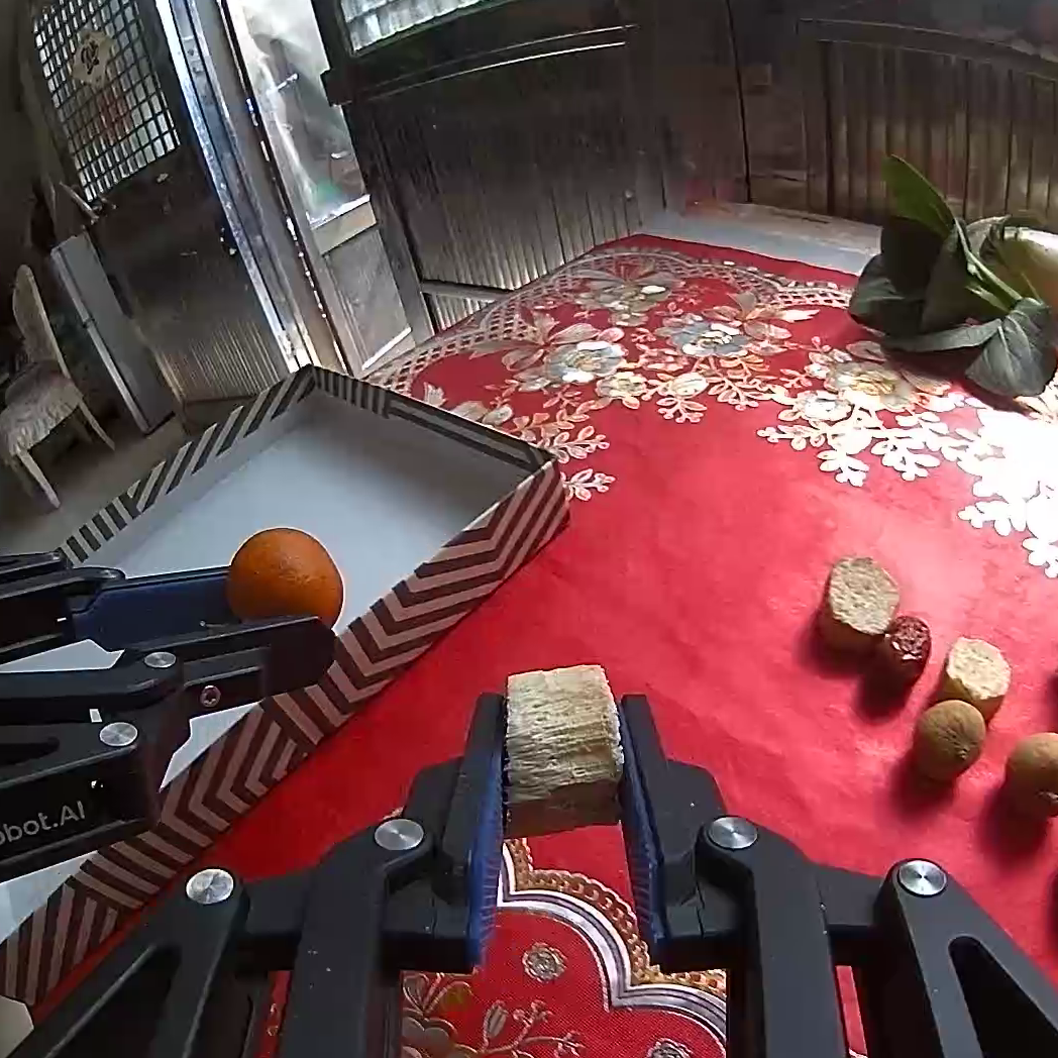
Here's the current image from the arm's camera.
[request] If every pixel's y were replaced by height minus y, which side would the red floral cloth near (737, 439) land on, right or left?
[reply] Right.
[request] Suppose you tipped the photo onto its side so its top edge faced right. Which of the orange near (283, 571) or the tan chunk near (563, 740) would sit nearer the right edge?
[reply] The orange.
[request] In the camera image, is it false that the orange near (283, 571) isn't on the tan chunk's right?
[reply] No.
[request] If the orange near (283, 571) and the tan chunk traded places, would the tan chunk end up to the left or right of the orange near (283, 571)?
[reply] Left.
[request] If a flash went off at the camera, which object would its light reach first, the orange near (283, 571) or the tan chunk?
[reply] The tan chunk.
[request] Cropping slivers off the image's upper edge, which object is lost sooner, the tan chunk or the orange near (283, 571)?
[reply] The orange.
